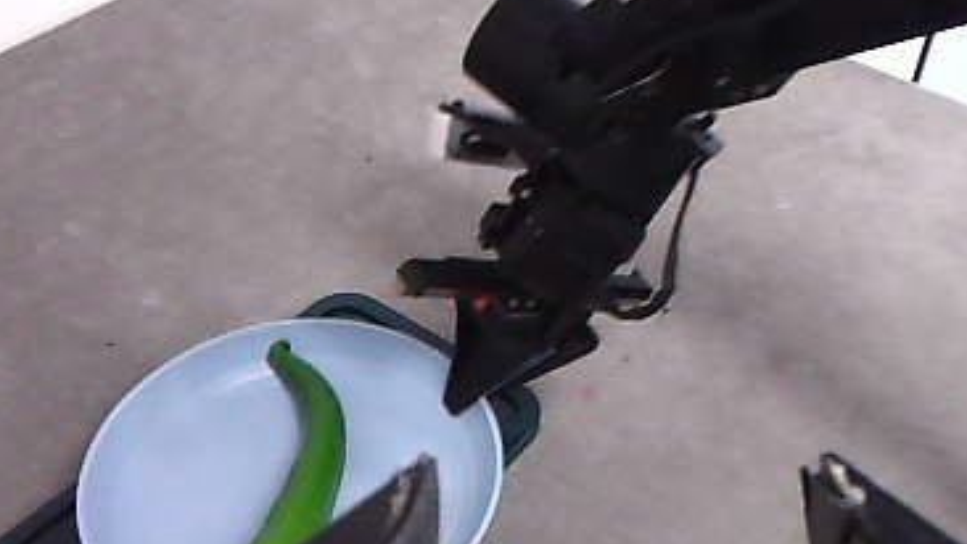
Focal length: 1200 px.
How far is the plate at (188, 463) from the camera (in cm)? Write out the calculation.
Real size ≈ 21.1 cm
Edges: (77, 500), (499, 430)
Size in the image = √((499 - 77)² + (500 - 430)²) = 428 px
Distance from the camera = focal length × real size / size in the image = 1200 × 21.1 / 428 = 59.2 cm
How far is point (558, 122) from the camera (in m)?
0.53
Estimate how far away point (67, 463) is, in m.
0.62
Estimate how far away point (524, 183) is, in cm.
58.5
